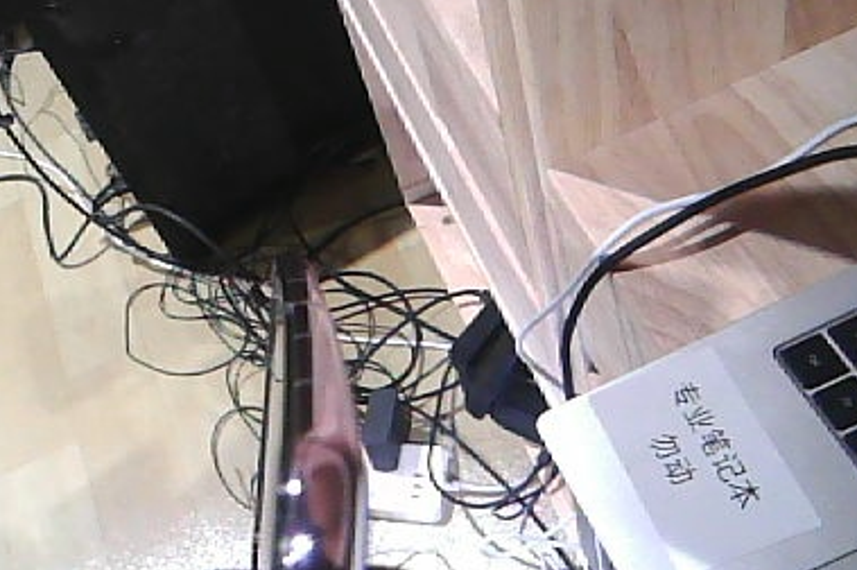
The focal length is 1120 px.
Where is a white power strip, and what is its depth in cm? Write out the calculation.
Position in the image: (405, 494)
Endpoints: (412, 444), (412, 521)
Size in pixels = 521 - 444 = 77 px
True size ~ 9.1 cm
Distance = focal length * true size / size in pixels = 1120 * 9.1 / 77 = 132.4 cm
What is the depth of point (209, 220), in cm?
153.9
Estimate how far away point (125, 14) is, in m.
1.28
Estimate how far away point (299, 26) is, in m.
1.40
